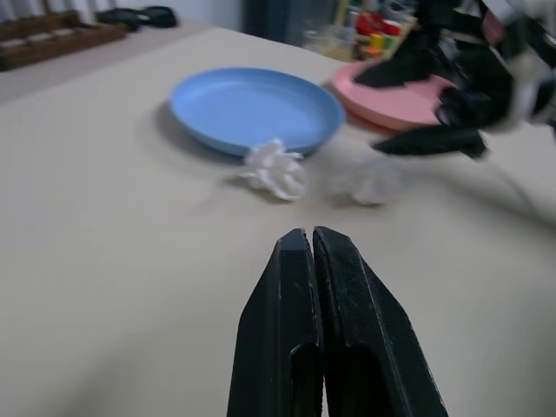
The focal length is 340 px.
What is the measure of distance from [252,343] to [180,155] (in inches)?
11.45

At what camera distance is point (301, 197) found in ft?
1.00

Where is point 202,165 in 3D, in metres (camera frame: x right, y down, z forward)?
(-0.070, -0.041, 0.321)

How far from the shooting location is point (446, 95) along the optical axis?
0.29 meters

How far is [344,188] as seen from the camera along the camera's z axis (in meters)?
0.29

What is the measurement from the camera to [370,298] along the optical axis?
0.217 feet

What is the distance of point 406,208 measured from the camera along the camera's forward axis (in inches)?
12.16

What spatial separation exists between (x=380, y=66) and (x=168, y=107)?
237mm

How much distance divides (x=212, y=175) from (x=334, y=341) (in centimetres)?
26.5

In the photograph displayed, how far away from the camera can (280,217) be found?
28.2 cm

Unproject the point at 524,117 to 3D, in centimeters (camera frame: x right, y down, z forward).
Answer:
(18.8, -7.0, 25.7)

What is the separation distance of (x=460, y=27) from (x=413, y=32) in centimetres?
3.6

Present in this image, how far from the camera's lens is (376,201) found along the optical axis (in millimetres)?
298

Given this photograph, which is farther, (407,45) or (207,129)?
(207,129)

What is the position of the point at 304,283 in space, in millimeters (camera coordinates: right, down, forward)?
(5, 15, 70)

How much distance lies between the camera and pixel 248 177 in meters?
0.30

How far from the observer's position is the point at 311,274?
73mm

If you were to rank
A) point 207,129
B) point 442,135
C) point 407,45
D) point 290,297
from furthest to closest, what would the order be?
point 207,129, point 407,45, point 442,135, point 290,297

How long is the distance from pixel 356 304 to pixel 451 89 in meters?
0.29

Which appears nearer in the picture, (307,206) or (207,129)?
(307,206)

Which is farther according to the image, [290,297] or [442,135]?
[442,135]

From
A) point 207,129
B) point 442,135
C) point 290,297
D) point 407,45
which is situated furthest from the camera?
point 207,129

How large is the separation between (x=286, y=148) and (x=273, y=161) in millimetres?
41
